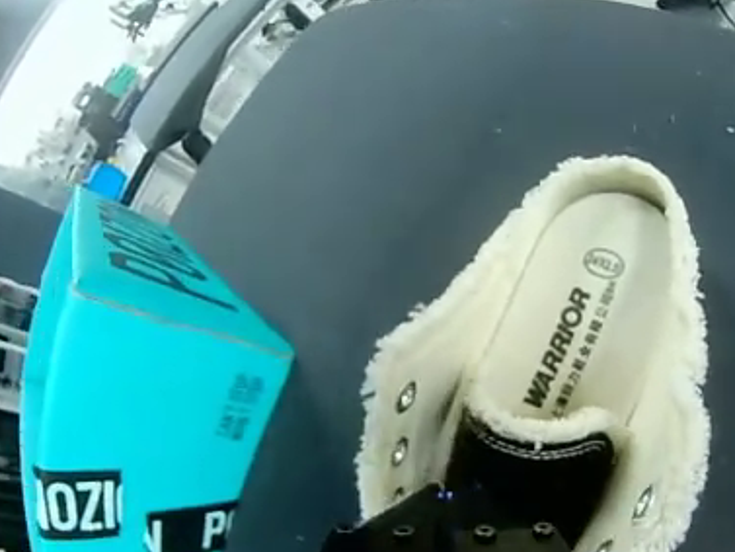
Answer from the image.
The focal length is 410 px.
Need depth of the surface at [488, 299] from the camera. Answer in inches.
Approximately 5.4 in
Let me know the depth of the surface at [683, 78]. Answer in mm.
Approximately 172 mm
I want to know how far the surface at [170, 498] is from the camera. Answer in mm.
Approximately 223 mm
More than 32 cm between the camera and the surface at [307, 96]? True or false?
True
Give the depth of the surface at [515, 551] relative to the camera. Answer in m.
Approximately 0.067 m
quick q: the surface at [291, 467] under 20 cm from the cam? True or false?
False
